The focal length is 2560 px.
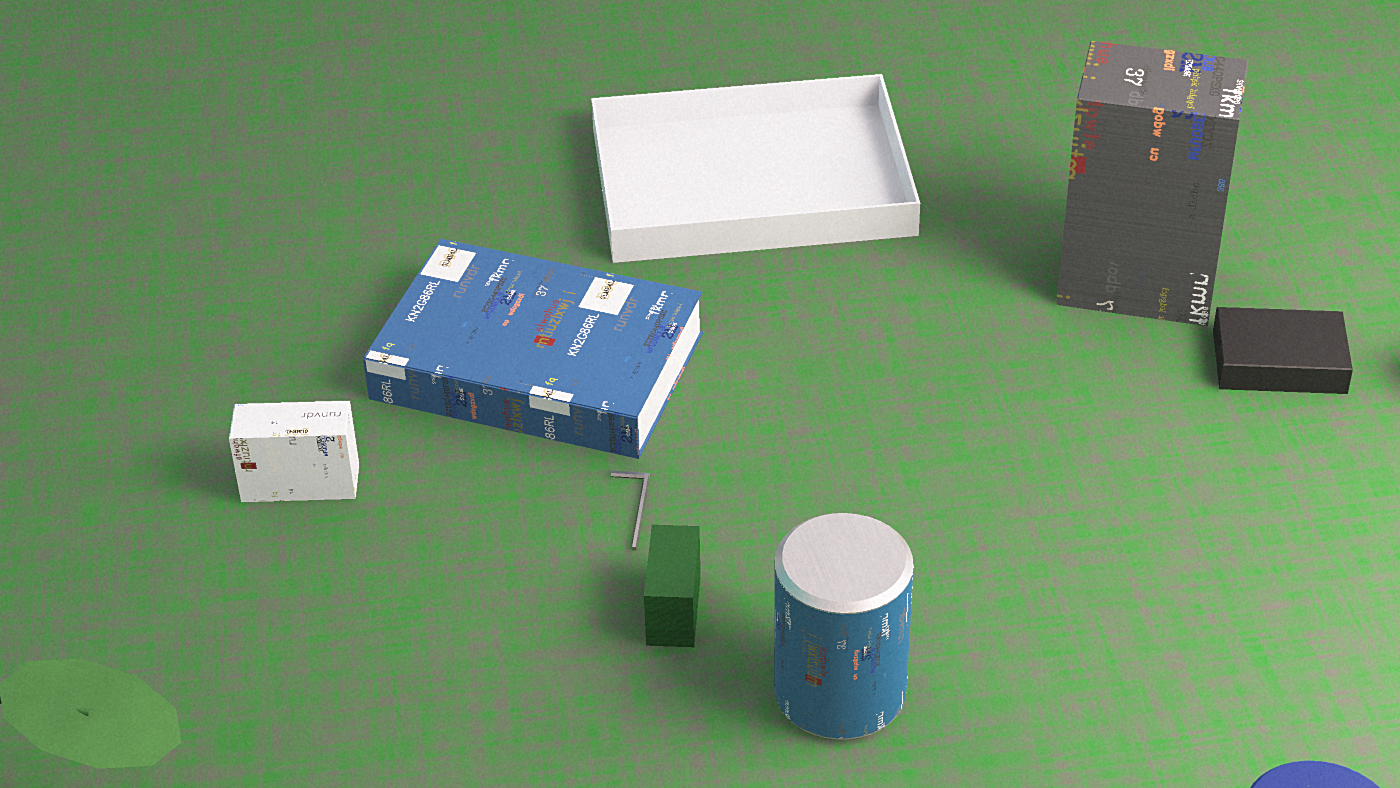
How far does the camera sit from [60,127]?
1.847 meters

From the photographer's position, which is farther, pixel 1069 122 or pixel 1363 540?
pixel 1069 122

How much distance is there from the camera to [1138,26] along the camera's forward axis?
6.294 feet

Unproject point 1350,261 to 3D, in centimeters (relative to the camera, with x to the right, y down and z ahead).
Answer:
(43.5, -8.9, 170.9)

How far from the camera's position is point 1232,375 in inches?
63.31

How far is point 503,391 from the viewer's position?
5.182 ft

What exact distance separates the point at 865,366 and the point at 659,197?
22.1cm

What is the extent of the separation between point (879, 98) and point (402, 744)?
2.156ft

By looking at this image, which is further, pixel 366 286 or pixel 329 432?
pixel 366 286

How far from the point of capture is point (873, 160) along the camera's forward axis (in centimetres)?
179.6

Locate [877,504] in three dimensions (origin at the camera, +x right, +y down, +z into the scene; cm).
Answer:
(10.7, 6.7, 154.7)

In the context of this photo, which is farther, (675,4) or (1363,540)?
(675,4)

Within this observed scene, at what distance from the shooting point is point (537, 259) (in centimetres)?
167.0

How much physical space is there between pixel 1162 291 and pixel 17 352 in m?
0.745

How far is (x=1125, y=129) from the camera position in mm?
1576

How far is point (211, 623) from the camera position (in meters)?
1.484
